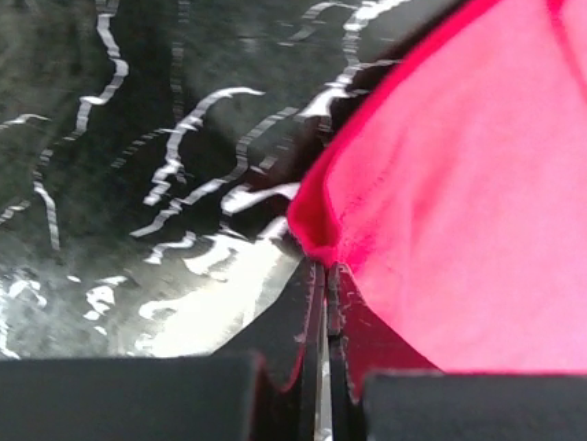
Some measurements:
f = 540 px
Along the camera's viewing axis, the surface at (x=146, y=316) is 15.3 cm out.
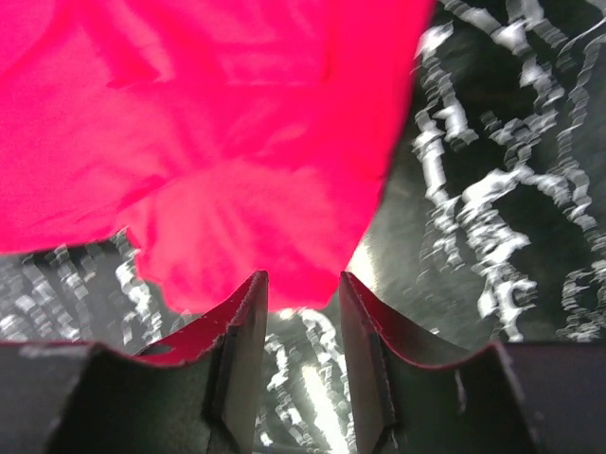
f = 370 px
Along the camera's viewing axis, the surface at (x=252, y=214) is 25.4 cm out.
